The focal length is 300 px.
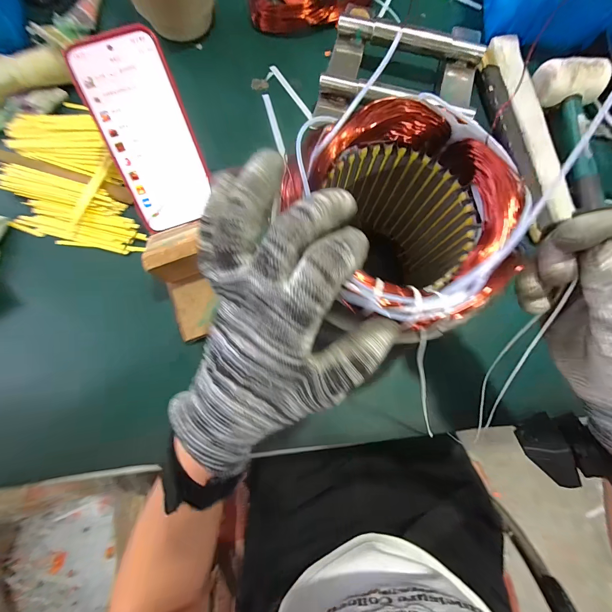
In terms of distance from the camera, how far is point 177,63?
0.393 metres

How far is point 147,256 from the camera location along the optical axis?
27.5 centimetres

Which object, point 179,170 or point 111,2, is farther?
point 111,2

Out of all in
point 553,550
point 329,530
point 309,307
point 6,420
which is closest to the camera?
point 309,307

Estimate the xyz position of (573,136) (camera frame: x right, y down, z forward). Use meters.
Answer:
(0.316, -0.201, 0.356)

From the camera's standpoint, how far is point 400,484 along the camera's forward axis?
413 millimetres

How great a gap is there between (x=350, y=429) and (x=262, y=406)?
18.2 centimetres

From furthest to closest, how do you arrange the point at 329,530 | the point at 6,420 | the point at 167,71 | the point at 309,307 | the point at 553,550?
the point at 553,550, the point at 329,530, the point at 6,420, the point at 167,71, the point at 309,307

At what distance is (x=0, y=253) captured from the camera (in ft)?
1.120

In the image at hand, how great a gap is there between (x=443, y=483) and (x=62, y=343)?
559 millimetres

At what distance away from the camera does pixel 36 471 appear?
0.368 m

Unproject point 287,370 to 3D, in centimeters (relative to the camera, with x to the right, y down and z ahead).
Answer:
(-1.0, 3.3, 15.4)

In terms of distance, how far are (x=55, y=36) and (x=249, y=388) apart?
1.671 feet

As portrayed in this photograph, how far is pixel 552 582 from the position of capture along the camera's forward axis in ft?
1.359

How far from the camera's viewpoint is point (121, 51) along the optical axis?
0.264 metres

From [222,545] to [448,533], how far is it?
0.338 metres

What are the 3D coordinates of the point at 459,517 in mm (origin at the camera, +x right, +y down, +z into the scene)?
(212, 292, 415)

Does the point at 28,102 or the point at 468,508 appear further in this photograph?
the point at 468,508

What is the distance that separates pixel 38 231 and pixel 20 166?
0.260ft

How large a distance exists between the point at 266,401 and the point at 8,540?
1.016 meters

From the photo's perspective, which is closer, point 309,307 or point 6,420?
point 309,307

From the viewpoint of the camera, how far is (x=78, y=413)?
1.393 feet

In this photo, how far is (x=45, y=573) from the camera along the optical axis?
69.7 cm
